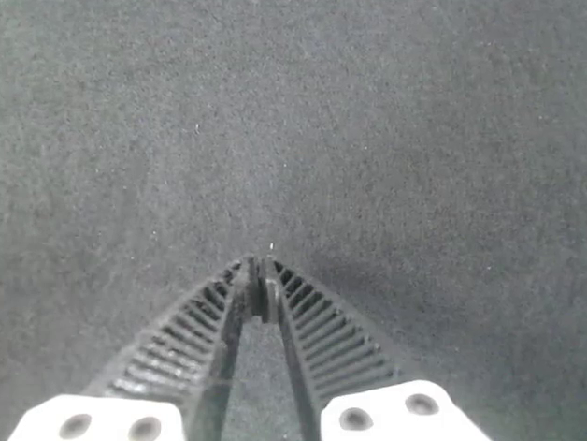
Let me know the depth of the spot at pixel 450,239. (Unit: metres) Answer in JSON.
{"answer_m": 0.136}
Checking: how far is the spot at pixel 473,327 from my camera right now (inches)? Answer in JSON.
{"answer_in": 5.3}
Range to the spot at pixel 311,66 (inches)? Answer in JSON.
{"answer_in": 5.6}
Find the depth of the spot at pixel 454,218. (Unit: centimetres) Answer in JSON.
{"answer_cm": 13.6}
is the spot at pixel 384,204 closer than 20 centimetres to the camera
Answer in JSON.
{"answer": true}
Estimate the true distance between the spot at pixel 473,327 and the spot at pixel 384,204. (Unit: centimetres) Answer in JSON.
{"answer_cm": 4.7}
